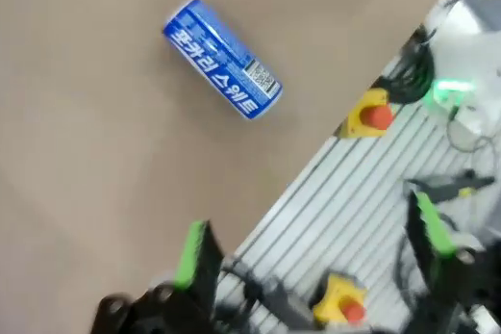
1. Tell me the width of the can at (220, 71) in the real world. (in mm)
About 50 millimeters.
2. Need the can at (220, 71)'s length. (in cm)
About 13.1 centimeters.
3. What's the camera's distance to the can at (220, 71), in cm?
About 33.0 centimeters.
